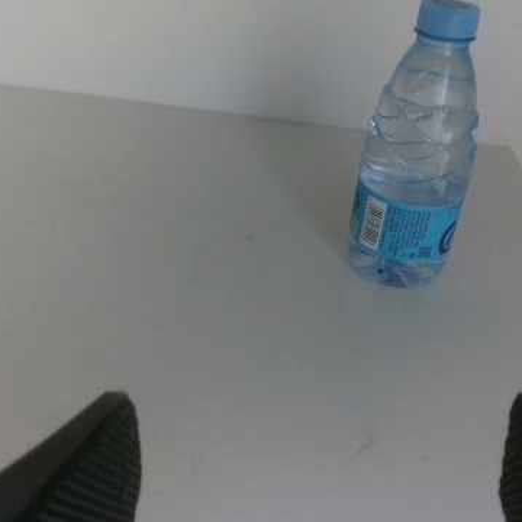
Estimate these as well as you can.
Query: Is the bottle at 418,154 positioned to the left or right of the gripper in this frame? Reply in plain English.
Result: Going by the photo, right.
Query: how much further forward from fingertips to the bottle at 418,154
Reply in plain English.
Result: Around 265 mm forward.
